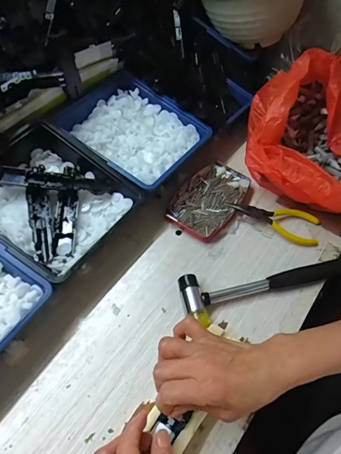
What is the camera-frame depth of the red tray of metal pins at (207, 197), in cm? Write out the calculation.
Edges: (228, 166), (186, 232)
Actual size across the line of sight ≈ 10.7 cm
Apparent size = sqrt((228 - 186)^2 + (232 - 166)^2) = 78 px
Focal length ≈ 360 px
Distance from the camera = focal length * actual size / apparent size = 360 * 10.7 / 78 = 49.4 cm
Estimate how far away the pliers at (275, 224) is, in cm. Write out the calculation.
Edges: (227, 203), (318, 243)
Actual size across the line of sight ≈ 13.1 cm
Apparent size = sqrt((318 - 227)^2 + (243 - 203)^2) = 99 px
Distance from the camera = focal length * actual size / apparent size = 360 * 13.1 / 99 = 47.6 cm
